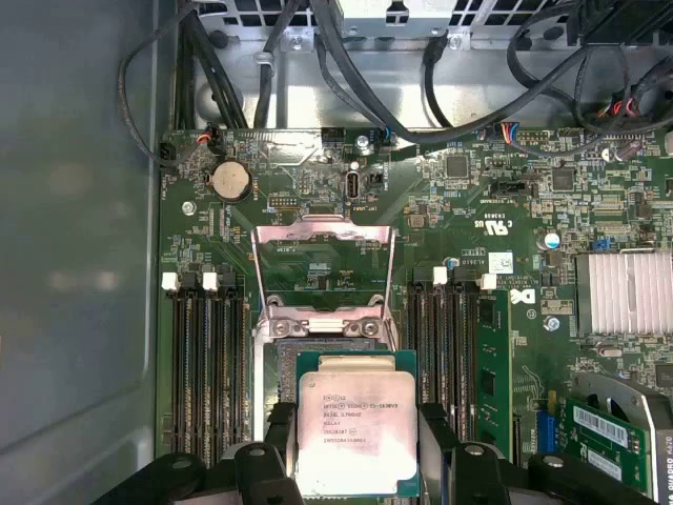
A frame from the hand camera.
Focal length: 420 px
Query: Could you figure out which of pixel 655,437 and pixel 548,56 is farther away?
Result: Pixel 548,56
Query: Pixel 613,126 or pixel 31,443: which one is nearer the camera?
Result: Pixel 31,443
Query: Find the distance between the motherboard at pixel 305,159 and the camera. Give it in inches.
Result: 9.0in
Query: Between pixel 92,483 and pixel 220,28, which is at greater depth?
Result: Pixel 220,28
